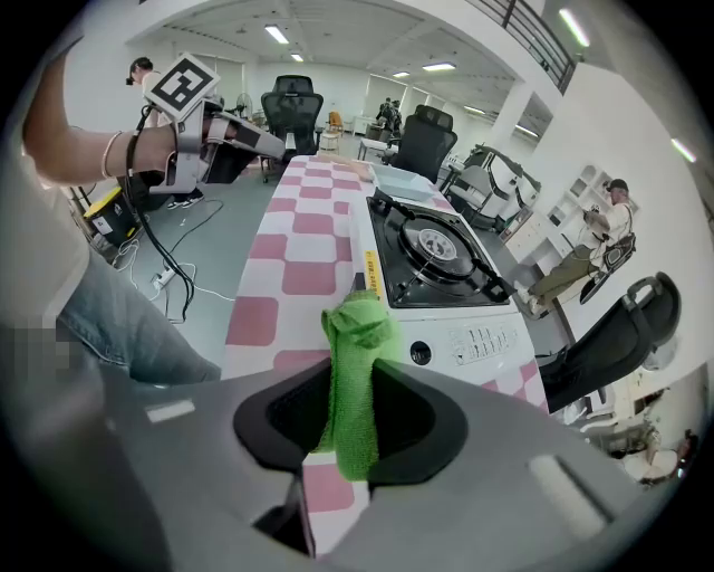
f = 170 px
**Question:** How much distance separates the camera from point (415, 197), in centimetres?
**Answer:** 48.3 centimetres

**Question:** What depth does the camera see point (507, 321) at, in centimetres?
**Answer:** 18.6 centimetres

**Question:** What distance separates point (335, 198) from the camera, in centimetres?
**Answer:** 40.5 centimetres

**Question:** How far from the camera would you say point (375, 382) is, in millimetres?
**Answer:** 94 millimetres

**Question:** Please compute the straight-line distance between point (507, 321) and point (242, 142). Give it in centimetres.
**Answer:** 42.0 centimetres

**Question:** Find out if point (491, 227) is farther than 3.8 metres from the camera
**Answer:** No

